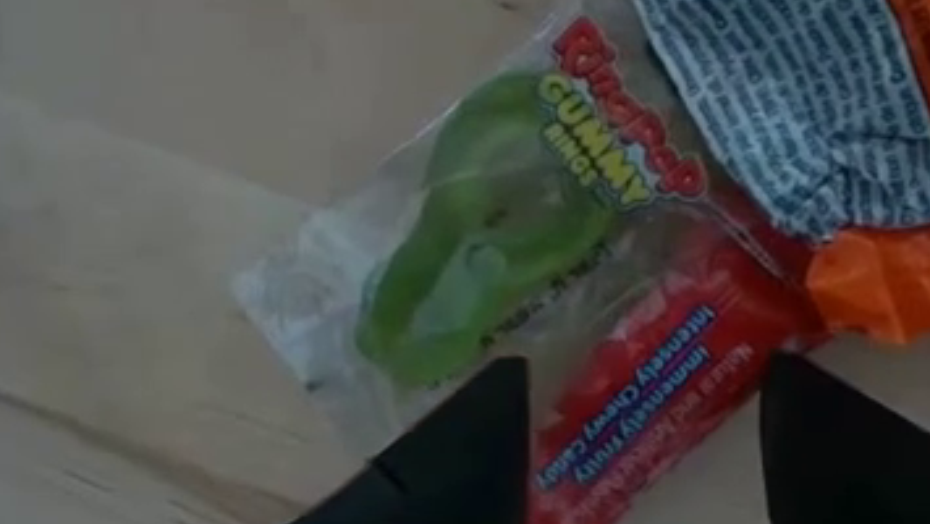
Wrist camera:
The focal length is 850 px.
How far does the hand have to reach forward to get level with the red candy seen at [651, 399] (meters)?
0.005 meters
